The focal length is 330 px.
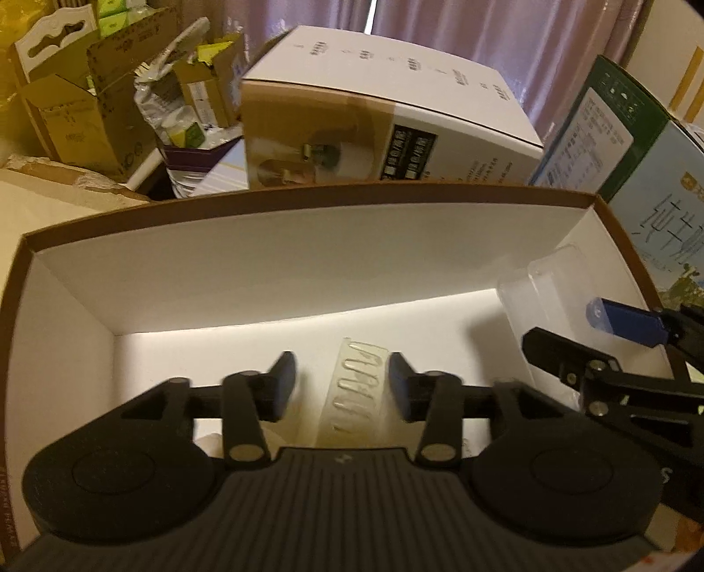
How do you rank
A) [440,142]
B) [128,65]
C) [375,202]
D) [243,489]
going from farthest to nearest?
[128,65] > [440,142] > [375,202] > [243,489]

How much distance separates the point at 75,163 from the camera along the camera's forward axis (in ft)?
2.130

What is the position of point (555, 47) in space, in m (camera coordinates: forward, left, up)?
(0.683, -0.677, 0.742)

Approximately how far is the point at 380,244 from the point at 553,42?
1097mm

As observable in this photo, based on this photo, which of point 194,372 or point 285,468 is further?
point 194,372

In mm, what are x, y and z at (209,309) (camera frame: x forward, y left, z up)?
(187, 81, -18)

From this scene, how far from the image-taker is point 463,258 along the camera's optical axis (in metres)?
0.201

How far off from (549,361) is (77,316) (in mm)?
250

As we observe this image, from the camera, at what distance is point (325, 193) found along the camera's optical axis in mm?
134

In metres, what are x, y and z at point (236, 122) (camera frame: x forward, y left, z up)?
(0.697, 0.258, 0.378)

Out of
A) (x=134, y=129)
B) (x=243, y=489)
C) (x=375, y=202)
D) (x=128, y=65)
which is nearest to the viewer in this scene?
(x=243, y=489)

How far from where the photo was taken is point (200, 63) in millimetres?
536

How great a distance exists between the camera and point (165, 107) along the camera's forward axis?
0.612 metres

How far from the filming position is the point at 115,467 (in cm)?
4.6

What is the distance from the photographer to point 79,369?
137 millimetres

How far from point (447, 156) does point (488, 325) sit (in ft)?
0.446

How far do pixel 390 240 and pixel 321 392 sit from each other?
0.104m

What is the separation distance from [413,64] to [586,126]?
15.4cm

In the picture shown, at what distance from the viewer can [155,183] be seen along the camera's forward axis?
0.785 meters

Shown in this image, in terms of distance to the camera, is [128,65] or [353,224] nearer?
[353,224]

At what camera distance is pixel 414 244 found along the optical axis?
0.176 m

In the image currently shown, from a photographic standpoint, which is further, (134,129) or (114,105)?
(134,129)

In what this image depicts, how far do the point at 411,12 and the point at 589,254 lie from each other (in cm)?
104.2
